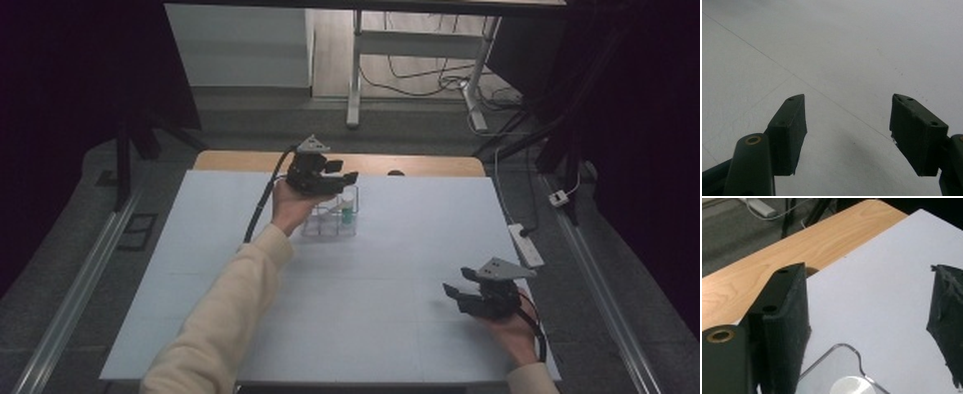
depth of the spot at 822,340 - 29 cm
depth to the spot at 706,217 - 155 cm
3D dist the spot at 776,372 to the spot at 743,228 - 153 cm
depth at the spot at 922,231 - 45 cm
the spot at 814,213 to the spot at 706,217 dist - 56 cm
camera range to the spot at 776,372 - 9 cm
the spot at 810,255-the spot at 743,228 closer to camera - The spot at 810,255
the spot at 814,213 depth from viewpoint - 142 cm
